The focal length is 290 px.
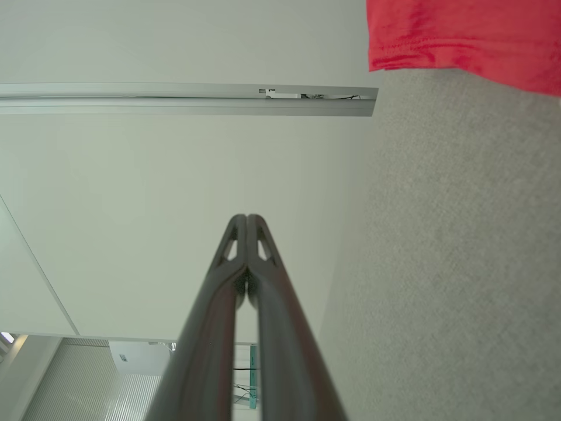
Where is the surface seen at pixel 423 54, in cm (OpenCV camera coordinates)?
(8.6, -9.3, 17.7)

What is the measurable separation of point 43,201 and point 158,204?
1.139 ft

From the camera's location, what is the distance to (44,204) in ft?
2.54

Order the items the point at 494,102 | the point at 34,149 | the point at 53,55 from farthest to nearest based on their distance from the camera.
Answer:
the point at 34,149
the point at 53,55
the point at 494,102

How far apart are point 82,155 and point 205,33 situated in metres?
0.44

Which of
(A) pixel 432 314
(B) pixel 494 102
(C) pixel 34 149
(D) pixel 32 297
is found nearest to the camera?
(B) pixel 494 102

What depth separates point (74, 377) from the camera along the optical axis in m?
2.37

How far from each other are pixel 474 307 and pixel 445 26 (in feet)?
0.53

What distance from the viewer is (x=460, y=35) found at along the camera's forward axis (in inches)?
5.80

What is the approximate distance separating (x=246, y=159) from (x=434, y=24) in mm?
595

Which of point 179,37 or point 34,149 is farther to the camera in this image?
point 34,149

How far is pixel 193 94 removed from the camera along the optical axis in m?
0.63

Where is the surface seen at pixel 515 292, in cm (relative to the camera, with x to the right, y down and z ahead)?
(12.2, 4.2, 15.6)

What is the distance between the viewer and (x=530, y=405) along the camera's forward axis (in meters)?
0.14

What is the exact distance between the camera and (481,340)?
177 millimetres

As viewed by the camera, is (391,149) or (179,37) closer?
(391,149)

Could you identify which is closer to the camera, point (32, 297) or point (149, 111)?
point (149, 111)

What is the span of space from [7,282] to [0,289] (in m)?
0.07

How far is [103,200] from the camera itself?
0.78m

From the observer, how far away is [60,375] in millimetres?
2366

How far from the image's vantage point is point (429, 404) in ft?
0.73

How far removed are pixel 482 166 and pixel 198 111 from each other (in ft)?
1.96

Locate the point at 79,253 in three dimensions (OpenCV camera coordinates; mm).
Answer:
(-671, 145, 893)
